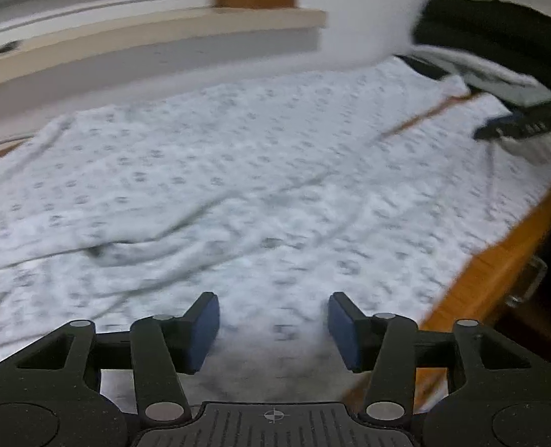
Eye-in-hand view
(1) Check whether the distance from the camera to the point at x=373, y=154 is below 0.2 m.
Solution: no
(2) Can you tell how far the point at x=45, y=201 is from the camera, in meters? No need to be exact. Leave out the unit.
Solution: 0.27
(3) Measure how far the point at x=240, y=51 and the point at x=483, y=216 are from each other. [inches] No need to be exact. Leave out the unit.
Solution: 16
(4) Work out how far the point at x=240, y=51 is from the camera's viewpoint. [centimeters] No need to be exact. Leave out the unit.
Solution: 50
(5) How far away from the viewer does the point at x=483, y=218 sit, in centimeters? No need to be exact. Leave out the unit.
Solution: 26
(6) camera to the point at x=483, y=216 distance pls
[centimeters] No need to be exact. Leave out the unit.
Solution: 26
